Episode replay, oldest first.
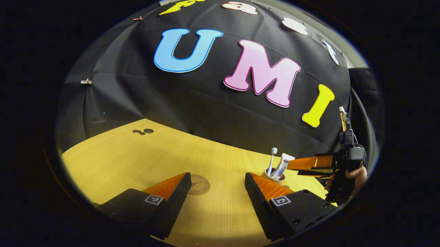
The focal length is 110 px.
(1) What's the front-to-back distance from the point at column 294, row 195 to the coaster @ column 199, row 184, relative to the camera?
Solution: Approximately 212 millimetres.
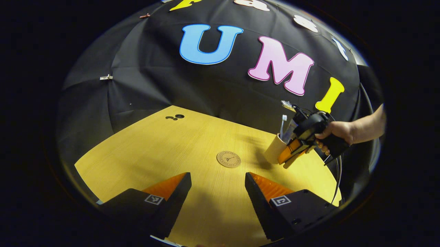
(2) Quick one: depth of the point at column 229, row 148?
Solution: Approximately 442 millimetres.
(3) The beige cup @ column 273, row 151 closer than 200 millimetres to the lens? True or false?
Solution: False.
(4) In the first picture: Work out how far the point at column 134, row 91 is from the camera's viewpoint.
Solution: Approximately 452 millimetres.
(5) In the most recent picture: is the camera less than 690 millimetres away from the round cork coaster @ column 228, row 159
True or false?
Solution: True.
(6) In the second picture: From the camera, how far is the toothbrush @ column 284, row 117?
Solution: Approximately 341 millimetres.
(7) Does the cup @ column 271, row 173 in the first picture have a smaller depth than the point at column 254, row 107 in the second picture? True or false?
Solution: True.
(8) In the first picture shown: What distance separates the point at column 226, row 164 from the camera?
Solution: Approximately 425 millimetres.
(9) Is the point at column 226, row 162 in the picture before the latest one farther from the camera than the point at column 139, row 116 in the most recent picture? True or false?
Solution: False.
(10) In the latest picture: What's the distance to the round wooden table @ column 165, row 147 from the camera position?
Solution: Approximately 341 millimetres.
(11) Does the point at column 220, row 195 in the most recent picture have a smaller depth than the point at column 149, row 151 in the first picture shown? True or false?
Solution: True.
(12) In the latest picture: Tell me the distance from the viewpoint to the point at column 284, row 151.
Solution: Approximately 301 millimetres.
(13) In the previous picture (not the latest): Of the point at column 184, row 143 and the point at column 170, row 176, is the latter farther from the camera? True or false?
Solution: False.
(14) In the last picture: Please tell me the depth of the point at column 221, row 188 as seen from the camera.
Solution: Approximately 256 millimetres.
